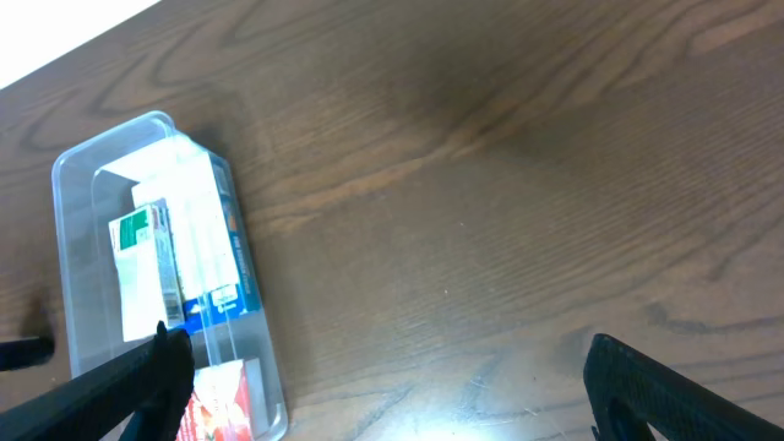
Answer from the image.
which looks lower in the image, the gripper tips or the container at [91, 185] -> the gripper tips
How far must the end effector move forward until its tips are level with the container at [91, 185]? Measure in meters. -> 0.289
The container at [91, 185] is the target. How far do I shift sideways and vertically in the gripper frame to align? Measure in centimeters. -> 29.2 left; 5.9 down
